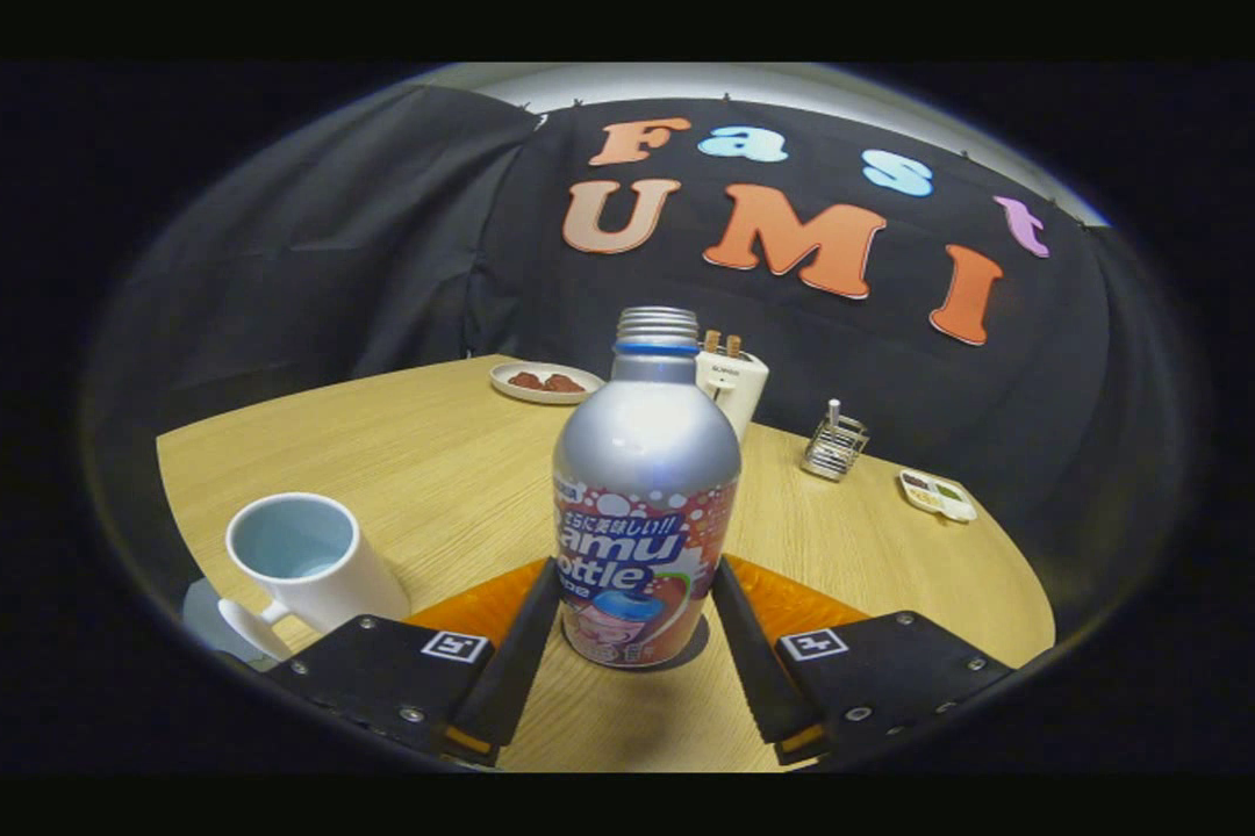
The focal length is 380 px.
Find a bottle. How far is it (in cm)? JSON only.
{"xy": [644, 511], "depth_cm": 10.8}
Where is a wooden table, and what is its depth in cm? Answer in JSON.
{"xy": [418, 453], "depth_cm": 36.8}
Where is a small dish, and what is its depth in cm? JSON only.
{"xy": [938, 495], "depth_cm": 42.7}
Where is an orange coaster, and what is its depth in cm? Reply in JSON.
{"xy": [803, 603], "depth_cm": 9.9}
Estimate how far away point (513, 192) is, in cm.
85.4
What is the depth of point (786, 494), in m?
0.43
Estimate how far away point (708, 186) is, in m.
0.66
